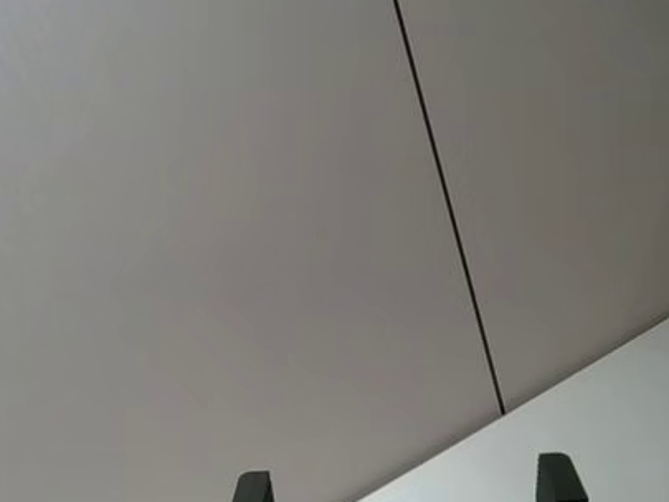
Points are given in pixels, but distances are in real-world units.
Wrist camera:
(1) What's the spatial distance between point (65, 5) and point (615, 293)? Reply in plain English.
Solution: roughly 535 mm
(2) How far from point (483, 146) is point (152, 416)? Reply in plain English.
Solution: About 341 mm apart.
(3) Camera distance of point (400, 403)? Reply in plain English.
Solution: 552 mm.
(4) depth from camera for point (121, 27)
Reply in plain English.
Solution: Estimated at 435 mm.
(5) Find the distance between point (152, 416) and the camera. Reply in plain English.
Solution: Close to 473 mm.
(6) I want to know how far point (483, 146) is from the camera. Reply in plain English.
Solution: Maybe 552 mm.
